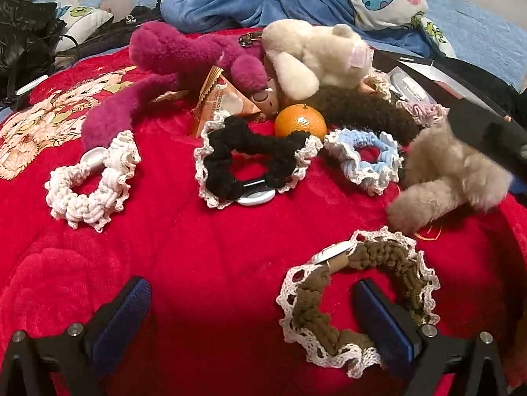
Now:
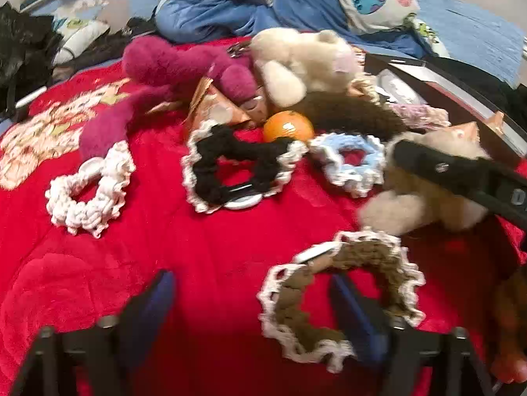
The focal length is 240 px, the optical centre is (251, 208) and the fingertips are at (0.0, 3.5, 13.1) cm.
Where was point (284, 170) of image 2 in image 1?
[300, 166]
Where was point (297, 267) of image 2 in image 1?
[314, 268]
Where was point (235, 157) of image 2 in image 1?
[246, 151]
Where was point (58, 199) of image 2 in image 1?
[58, 191]
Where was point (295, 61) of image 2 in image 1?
[308, 54]
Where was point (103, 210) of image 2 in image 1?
[106, 203]
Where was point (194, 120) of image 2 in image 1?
[203, 110]
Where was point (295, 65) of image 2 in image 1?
[308, 58]
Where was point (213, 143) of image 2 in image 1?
[226, 135]
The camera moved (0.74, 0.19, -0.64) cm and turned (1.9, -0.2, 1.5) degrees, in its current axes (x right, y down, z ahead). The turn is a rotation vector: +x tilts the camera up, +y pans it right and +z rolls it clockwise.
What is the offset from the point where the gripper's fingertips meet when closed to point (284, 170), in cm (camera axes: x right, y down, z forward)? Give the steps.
Same point in image 1: (300, 166)
Lens distortion: small
Without the rotation = (300, 166) rotated by (-1.9, 0.2, -1.5) degrees = (300, 173)
Shift in x = 300 - 284 = 16 px
Pixels from centre = 300 - 251 = 49 px
Depth = (focal length * move right - pixels from centre * move ahead) / shift = (240 * 0.74 - 49 * (-0.64)) / 16 = (177.6 - (-31.36)) / 16 = 208.96 / 16 = 13.1 cm
Right of the camera = (x - centre x) * depth / focal length = (284 - 251) * 13.1 / 240 = 1.8 cm
Down from the camera = (y - centre y) * depth / focal length = (170 - 208) * 13.1 / 240 = -2.1 cm
From the fingertips = (right, down, depth) - fingertips = (1.8, -2.1, 13.1) - (0.0, 3.5, 13.1) = (1.8, -5.6, 0.0) cm
If I closed now, would that point be between the fingertips? no
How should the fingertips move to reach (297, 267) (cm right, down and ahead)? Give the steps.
Same point in image 1: (314, 268)
Lens distortion: too large to triangulate
Estimated depth: about 10.1 cm
Right of the camera = (x - centre x) * depth / focal length = (297 - 251) * 10.1 / 240 = 1.9 cm
Down from the camera = (y - centre y) * depth / focal length = (267 - 208) * 10.1 / 240 = 2.5 cm
From the fingertips = (right, down, depth) - fingertips = (1.9, 2.5, 10.1) - (0.0, 3.5, 13.1) = (1.9, -1.0, -3.0) cm
If I closed now, would that point be between the fingertips? maybe
